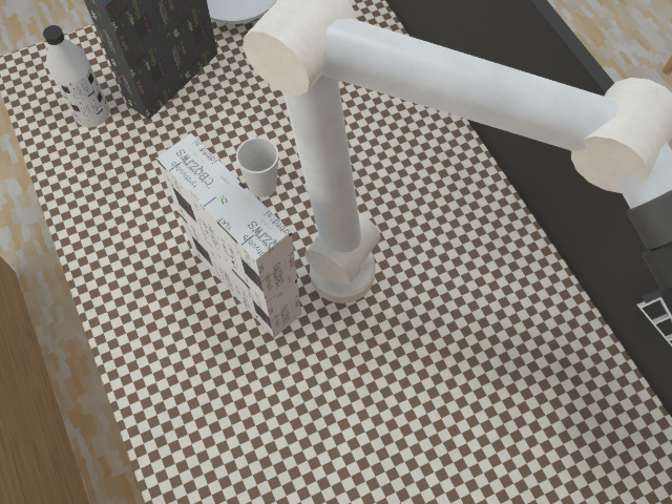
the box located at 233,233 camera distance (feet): 3.0
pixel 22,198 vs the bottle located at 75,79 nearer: bottle located at 75,79
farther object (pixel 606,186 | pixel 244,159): pixel 244,159
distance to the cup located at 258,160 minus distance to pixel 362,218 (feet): 0.5
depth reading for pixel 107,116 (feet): 4.4
